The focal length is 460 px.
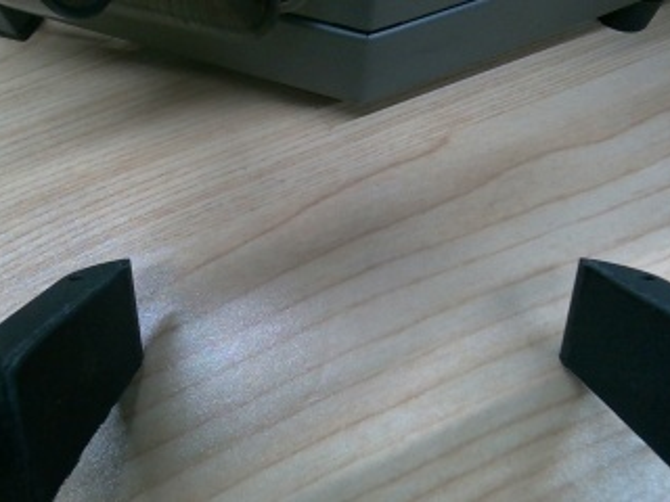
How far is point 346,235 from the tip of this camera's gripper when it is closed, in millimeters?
34

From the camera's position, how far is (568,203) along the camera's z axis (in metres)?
0.155

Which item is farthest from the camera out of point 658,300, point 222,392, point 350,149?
point 350,149

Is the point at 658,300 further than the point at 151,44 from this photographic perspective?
No

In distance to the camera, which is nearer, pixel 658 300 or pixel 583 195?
pixel 658 300

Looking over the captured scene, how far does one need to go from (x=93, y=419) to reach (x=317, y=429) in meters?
0.056

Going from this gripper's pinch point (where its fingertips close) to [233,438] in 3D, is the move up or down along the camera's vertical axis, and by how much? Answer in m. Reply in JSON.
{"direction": "down", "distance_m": 0.040}

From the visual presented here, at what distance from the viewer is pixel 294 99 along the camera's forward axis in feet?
0.578

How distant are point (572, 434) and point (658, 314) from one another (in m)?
0.058

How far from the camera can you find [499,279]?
0.140 m

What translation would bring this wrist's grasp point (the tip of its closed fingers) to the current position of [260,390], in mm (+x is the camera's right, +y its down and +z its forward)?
(-21, 29, 5)

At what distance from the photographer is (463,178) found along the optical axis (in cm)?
15.8

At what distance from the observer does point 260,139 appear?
16.5 cm

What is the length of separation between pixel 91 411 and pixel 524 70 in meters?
0.192

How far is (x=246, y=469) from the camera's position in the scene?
0.109 meters

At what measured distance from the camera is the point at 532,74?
0.616 ft

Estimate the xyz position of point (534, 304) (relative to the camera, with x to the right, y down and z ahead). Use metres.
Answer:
(0.058, 0.016, 0.136)

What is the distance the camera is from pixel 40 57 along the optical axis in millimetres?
181

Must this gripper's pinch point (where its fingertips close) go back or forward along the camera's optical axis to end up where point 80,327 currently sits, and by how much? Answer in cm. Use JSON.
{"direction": "back", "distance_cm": 4.1}

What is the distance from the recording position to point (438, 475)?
0.366 ft

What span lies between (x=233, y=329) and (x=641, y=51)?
0.661ft

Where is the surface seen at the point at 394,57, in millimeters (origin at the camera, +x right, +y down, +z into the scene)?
(19, -64, 150)

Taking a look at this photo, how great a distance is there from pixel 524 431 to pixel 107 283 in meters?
0.105

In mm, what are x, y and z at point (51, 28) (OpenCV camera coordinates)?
(-125, -99, 191)

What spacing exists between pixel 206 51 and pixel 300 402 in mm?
130

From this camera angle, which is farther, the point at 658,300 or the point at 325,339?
the point at 325,339

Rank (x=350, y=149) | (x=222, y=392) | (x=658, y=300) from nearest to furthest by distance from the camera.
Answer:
(x=658, y=300)
(x=222, y=392)
(x=350, y=149)
